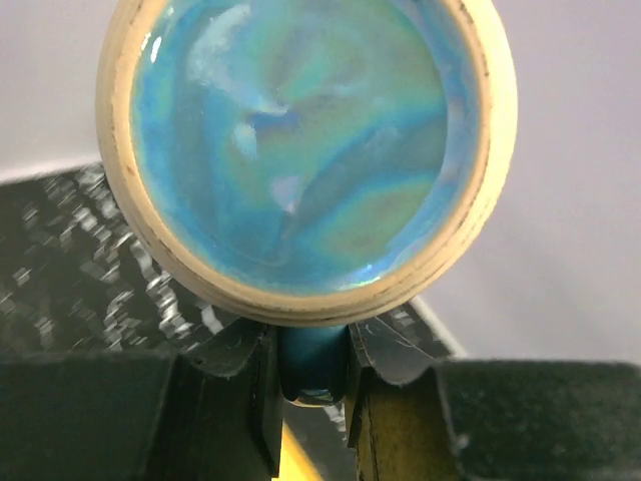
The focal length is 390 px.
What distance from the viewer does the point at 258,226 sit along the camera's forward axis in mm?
85

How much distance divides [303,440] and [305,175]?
1.599ft

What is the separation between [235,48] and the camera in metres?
0.082

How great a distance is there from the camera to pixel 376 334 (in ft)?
0.307

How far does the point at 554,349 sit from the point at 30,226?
80.7cm

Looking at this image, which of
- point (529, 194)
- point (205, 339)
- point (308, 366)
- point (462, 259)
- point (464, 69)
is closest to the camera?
point (464, 69)

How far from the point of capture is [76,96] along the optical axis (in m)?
0.463

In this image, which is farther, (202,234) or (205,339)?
(205,339)

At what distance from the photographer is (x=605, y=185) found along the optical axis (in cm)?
53.3

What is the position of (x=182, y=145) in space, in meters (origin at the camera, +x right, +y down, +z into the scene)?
(-0.030, -0.021, 0.085)

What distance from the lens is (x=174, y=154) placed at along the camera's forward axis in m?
0.085

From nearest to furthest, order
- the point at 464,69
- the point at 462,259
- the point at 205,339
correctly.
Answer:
the point at 464,69, the point at 205,339, the point at 462,259

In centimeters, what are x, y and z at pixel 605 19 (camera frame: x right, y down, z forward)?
(34.4, -27.3, 47.0)

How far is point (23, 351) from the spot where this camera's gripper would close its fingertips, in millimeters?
410

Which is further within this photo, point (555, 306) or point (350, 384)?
point (555, 306)

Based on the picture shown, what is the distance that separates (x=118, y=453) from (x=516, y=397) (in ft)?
0.104

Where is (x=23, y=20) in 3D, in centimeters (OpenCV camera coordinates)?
(-28.1, -21.0, 36.4)

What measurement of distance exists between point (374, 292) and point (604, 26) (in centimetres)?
58.2

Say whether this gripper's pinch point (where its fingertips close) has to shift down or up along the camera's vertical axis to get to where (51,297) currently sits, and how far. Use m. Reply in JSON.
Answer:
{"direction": "down", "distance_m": 0.041}

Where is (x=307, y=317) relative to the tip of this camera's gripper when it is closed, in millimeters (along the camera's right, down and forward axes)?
(-1, -3, -63)

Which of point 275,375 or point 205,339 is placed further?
point 205,339

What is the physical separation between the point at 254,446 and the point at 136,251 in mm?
510

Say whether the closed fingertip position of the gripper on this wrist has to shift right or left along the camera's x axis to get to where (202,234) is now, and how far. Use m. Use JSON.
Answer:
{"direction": "left", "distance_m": 0.025}

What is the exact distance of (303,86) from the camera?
0.082 meters

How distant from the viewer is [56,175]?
1.704 feet

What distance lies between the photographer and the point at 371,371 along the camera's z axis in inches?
2.73
